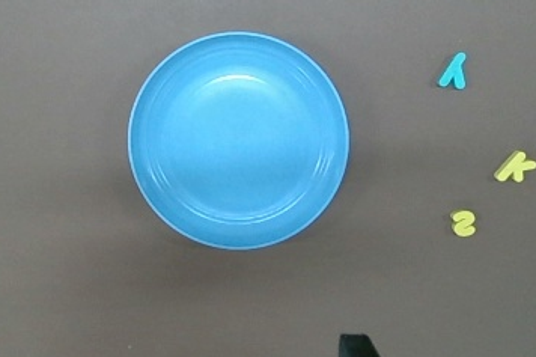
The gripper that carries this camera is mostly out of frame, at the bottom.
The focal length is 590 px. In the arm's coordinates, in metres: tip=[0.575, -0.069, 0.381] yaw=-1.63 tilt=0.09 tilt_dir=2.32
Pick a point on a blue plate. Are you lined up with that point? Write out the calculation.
Blue plate: at (238, 146)
Going straight down, the gripper lands at: (220, 130)
Error right in the picture ~ 0.017 m
Error up in the picture ~ -0.015 m
Picture right, in the arm's axes = (cos(yaw), sin(yaw)) = (cos(-1.63), sin(-1.63)) = (-0.059, -0.998)
Picture up, in the arm's axes = (-sin(yaw), cos(yaw)) = (0.998, -0.059)
Move = error right * picture right + error up * picture up = 0.017 * (-0.059, -0.998) + (-0.015) * (0.998, -0.059) = (-0.016, -0.016) m
Target = tip + move = (0.575, -0.069) + (-0.016, -0.016) = (0.559, -0.085) m
Distance to move = sqrt((-0.016)**2 + (-0.016)**2) = 0.023 m
Lined up (within 0.02 m)? 0.023 >= 0.02, so no
